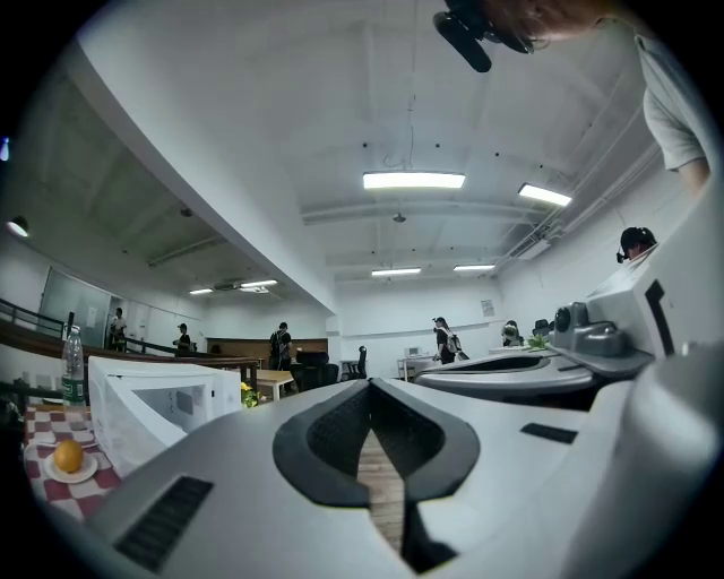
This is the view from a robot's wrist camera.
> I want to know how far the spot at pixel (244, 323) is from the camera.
16 feet
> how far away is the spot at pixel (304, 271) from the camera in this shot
10 feet
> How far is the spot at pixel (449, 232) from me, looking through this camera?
12 feet
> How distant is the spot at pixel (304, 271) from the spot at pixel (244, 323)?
11 feet
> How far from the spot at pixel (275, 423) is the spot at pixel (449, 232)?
14 feet
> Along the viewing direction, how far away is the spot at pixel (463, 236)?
12 feet
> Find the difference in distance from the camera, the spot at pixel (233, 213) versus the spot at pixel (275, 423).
4 feet
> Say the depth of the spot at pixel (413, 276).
17 feet
